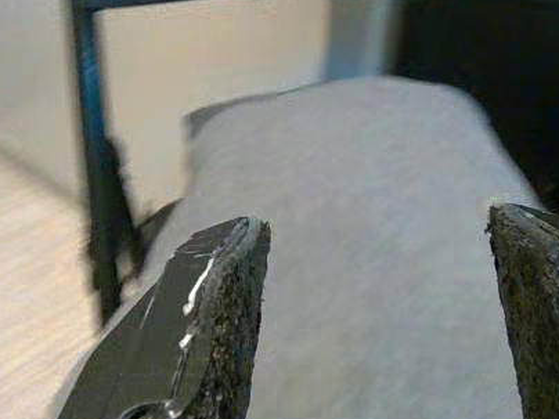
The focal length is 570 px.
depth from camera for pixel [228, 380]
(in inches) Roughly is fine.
about 3 inches
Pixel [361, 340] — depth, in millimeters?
about 228 millimeters
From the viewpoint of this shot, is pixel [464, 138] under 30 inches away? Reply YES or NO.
YES
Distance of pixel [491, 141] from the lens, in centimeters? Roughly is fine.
about 37 centimeters
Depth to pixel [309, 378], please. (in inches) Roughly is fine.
about 9 inches
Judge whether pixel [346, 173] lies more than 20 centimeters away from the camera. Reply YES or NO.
YES
